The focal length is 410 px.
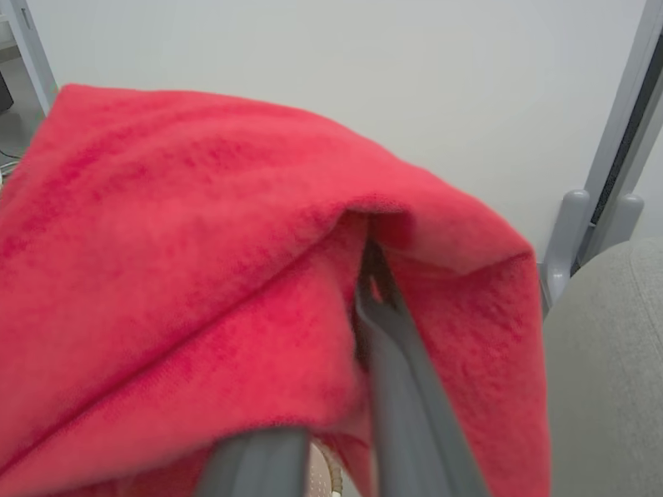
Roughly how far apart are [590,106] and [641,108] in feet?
0.234

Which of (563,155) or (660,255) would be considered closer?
(660,255)

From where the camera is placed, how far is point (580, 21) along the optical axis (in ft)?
1.622

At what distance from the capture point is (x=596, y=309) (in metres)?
0.361

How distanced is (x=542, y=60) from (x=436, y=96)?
0.152m

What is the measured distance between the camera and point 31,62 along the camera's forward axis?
73.1 centimetres

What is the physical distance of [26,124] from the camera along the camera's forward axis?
170.6cm

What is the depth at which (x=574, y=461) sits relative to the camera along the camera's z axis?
0.322 meters

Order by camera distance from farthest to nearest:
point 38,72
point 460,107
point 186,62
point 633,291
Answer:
point 38,72 > point 186,62 > point 460,107 > point 633,291

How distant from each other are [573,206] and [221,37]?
0.630 meters

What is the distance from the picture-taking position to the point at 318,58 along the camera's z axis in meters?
0.610

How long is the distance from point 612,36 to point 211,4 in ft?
1.871

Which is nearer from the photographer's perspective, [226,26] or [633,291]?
[633,291]

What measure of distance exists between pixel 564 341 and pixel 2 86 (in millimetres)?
2399

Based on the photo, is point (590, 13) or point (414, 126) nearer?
point (590, 13)

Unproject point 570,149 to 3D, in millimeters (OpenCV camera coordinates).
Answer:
(366, -152, 598)

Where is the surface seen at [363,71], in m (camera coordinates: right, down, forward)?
(0.048, -0.271, 0.604)

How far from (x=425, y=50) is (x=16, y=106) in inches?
83.91

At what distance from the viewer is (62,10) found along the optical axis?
66.2cm

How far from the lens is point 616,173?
0.611 m

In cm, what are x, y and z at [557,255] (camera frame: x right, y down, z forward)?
(40.6, 1.2, 71.1)

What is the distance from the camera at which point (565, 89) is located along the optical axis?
549mm

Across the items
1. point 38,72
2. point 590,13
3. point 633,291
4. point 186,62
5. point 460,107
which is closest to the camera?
point 633,291
